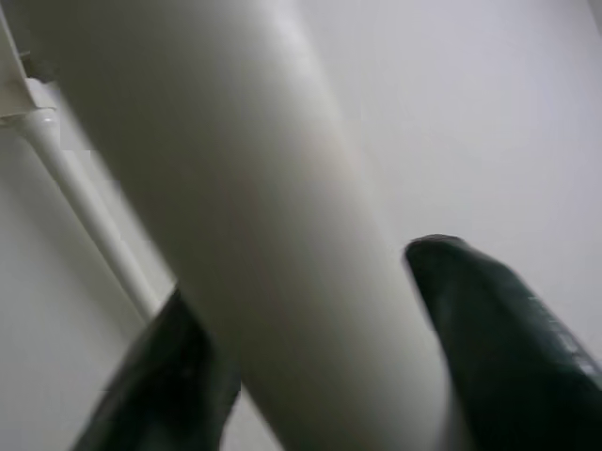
Operator: how far away is point (515, 300) from the camera in this shot
[A] 6.2 cm
[B] 4.0 cm
[C] 9.4 cm
[D] 2.7 cm
Robot: A
Operator: How far is point (198, 233) to point (570, 100)?
[A] 34.5 cm
[B] 58.1 cm
[C] 164.8 cm
[D] 97.8 cm
Robot: D
Operator: Tell me which of point (537, 68) and point (198, 233) sits nearer to the lens.
[A] point (537, 68)
[B] point (198, 233)
Robot: B
Operator: Which one is more distant from the lens: point (296, 163) or point (570, 100)?
[A] point (570, 100)
[B] point (296, 163)
Robot: A
